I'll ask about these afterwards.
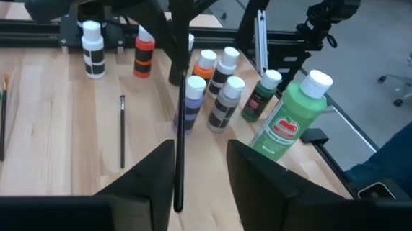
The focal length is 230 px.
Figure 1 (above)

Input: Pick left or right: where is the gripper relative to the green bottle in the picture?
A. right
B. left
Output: B. left
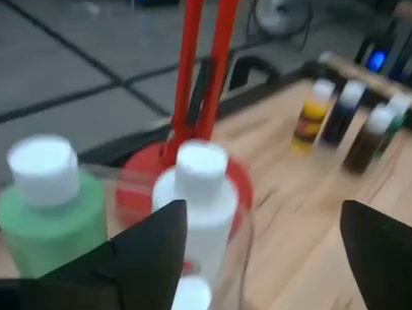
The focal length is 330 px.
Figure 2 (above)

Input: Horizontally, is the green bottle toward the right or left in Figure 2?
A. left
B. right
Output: A. left
